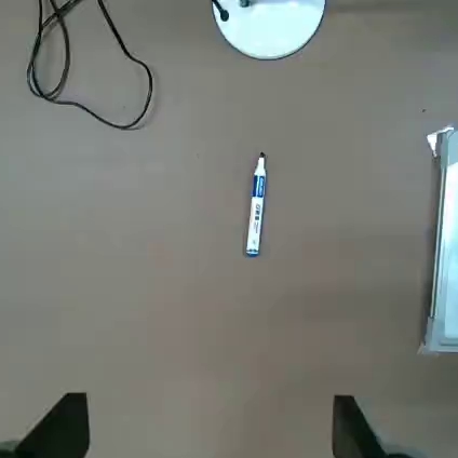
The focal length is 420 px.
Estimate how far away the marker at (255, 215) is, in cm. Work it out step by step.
Physical size ≈ 13.5 cm
Opposite edges: (252, 255), (262, 153)
Size in the image = √((262 - 252)² + (255 - 153)²) = 102 px
Distance = focal length × physical size / size in the image = 420 × 13.5 / 102 = 55.6 cm
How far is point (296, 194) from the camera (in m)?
0.56
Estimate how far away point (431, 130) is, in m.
0.54
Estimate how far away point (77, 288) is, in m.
0.59
